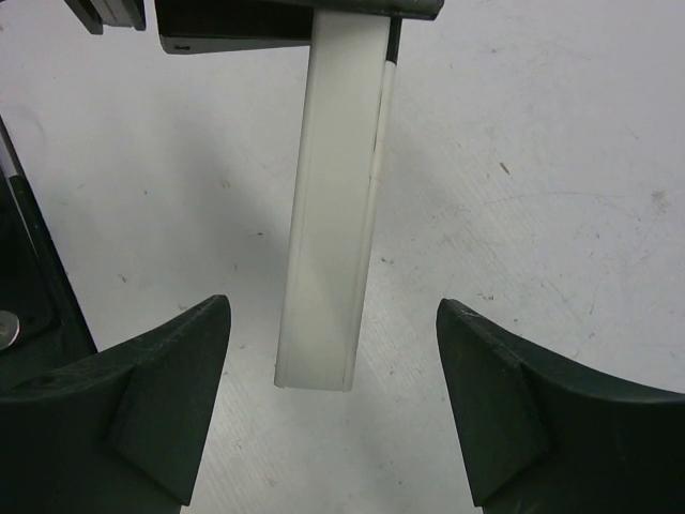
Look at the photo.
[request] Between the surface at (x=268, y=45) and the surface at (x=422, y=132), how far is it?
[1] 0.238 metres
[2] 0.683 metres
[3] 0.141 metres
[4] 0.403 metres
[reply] [1]
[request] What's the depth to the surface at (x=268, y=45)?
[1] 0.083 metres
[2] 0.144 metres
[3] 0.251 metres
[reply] [2]
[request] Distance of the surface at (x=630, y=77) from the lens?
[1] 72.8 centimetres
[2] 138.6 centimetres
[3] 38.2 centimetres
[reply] [3]
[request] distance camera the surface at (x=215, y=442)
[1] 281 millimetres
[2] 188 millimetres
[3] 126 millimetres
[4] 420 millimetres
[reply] [1]
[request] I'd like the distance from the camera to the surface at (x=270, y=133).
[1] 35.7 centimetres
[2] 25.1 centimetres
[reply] [1]
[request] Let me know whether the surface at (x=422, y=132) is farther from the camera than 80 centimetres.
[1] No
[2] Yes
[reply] [1]
